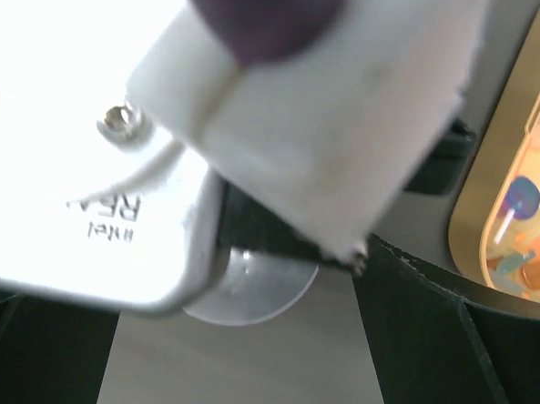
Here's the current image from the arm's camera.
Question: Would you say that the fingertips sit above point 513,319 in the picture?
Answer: yes

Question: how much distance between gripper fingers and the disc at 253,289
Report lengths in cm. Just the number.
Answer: 2.4

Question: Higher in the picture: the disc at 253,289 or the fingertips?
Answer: the fingertips

